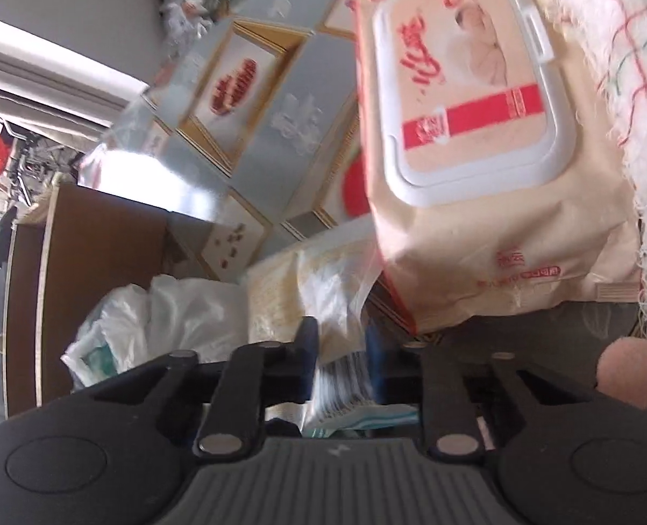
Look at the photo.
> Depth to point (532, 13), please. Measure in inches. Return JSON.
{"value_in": 4.4}
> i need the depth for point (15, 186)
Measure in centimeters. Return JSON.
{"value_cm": 174.2}
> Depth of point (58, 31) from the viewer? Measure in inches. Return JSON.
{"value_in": 44.7}
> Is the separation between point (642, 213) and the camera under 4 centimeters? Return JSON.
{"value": false}
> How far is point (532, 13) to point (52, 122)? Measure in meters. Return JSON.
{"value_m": 1.928}
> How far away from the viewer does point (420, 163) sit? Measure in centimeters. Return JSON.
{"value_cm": 14.2}
